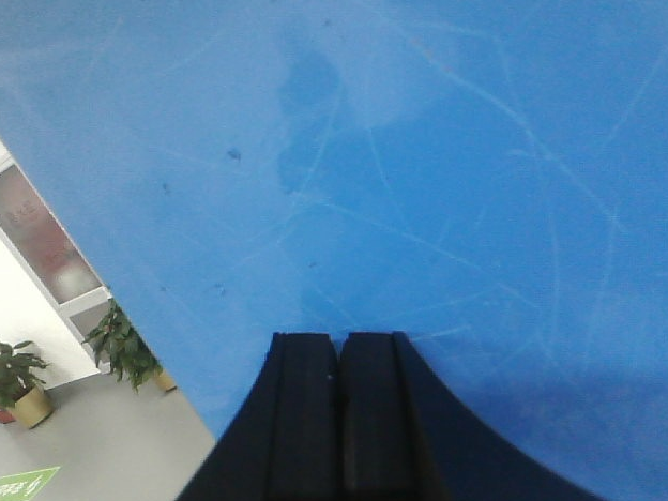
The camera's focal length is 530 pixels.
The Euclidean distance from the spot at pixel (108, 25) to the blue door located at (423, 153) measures 72 mm.
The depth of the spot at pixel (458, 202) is 109 mm.
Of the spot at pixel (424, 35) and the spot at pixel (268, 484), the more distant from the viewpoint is the spot at pixel (424, 35).
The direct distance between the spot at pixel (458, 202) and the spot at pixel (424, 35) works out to 34 mm.
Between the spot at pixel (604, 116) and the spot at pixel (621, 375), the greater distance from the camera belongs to the spot at pixel (621, 375).
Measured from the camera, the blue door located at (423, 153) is 106 mm away.
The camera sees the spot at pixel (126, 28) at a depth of 111 mm.
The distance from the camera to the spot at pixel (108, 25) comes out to 112 mm.
